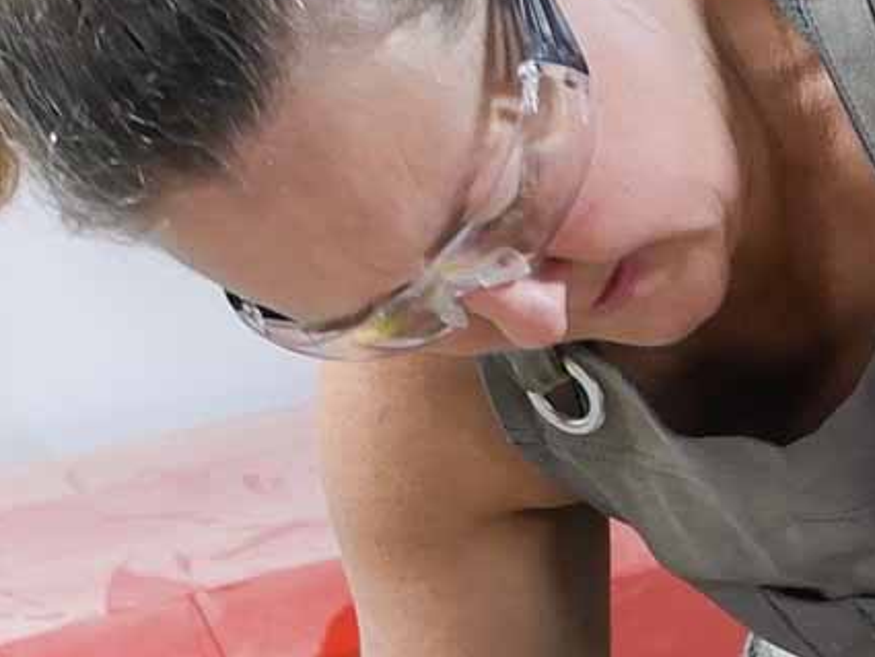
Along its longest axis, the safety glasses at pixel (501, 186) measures 0.5 feet.
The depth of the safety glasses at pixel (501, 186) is 6.4 feet.
